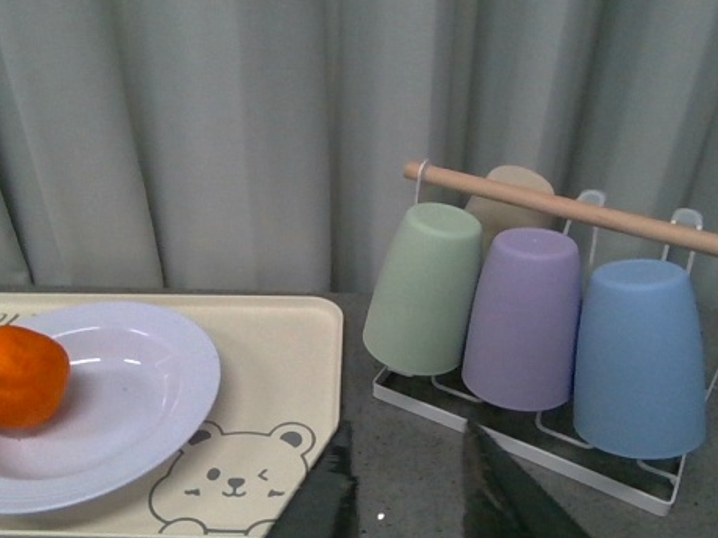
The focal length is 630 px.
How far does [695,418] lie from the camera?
1.218ft

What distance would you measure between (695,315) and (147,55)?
1.522 feet

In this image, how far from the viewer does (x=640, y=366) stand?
36.2 cm

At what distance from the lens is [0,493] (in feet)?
1.25

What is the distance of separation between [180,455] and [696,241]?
1.241ft

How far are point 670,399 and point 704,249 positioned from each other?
0.10m

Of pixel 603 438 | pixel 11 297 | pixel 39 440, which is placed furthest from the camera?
pixel 11 297

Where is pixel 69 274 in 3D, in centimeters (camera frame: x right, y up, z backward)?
(-30.2, -0.6, -64.0)

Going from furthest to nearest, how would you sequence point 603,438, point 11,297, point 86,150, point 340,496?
1. point 11,297
2. point 86,150
3. point 603,438
4. point 340,496

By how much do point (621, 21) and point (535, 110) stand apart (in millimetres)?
104

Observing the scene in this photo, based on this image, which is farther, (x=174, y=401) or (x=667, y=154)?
(x=667, y=154)

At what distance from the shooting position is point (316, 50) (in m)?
0.54

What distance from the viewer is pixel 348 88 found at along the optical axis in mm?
572

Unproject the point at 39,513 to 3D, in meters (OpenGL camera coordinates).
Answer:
(-0.212, -0.163, -0.398)

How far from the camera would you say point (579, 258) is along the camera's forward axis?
0.40 meters

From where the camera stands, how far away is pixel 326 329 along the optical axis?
23.28 inches

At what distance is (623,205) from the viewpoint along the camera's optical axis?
1.985 ft

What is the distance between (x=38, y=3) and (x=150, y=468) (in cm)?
36.4

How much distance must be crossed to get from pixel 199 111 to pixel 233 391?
9.60 inches

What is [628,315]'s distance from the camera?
0.36 m

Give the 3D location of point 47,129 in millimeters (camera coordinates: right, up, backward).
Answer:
(-275, 123, -546)

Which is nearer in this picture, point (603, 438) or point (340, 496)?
point (340, 496)
